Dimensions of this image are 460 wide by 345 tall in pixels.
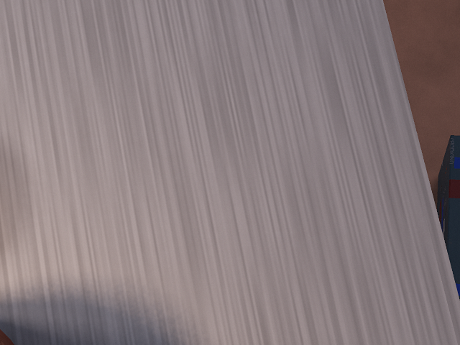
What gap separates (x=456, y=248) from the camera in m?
0.753

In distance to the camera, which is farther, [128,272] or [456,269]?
[456,269]

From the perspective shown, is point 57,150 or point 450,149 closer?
point 57,150

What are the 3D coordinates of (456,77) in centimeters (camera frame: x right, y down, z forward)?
(16.1, -6.7, 87.8)

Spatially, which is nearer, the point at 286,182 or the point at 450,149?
the point at 286,182

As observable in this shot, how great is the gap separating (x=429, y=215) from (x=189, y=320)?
0.277 ft

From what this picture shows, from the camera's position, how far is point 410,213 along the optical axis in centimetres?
40.0

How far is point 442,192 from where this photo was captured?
0.812 metres

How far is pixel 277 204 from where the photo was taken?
0.403 m

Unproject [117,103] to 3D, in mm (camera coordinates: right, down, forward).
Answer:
(-38, -23, 418)

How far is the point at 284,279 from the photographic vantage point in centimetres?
39.5

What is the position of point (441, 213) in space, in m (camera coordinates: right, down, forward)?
(0.138, 0.027, 0.808)

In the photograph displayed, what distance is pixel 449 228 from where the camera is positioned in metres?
0.757

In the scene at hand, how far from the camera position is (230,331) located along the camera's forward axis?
0.391 m

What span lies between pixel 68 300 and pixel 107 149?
53mm

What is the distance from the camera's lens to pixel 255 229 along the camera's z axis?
40.1cm

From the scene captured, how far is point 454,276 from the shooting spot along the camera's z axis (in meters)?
0.747

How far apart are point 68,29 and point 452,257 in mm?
389

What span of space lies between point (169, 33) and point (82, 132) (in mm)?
46

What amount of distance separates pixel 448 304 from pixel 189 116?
4.14 inches

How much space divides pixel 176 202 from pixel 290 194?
0.038 meters
